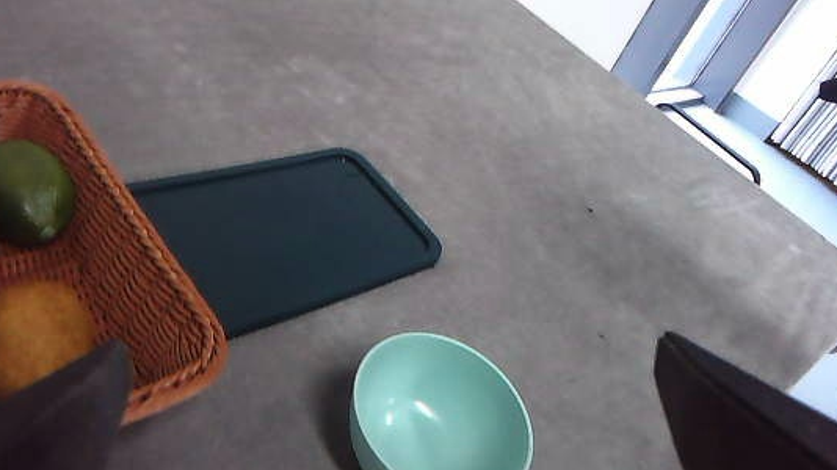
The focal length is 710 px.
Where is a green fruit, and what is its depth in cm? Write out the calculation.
Pixel: (27, 184)
Endpoints: (2, 142), (52, 236)
Size in pixels = sqrt((52 - 2)^2 + (236 - 142)^2) = 106 px
True size: about 7.5 cm
Distance from the camera = focal length * true size / size in pixels = 710 * 7.5 / 106 = 50.2 cm
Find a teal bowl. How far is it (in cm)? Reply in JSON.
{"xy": [441, 434], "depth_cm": 49.4}
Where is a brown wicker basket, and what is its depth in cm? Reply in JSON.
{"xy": [110, 254], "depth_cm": 47.4}
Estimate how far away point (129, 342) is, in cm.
45.5
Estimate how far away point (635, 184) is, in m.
0.90
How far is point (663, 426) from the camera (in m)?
0.59
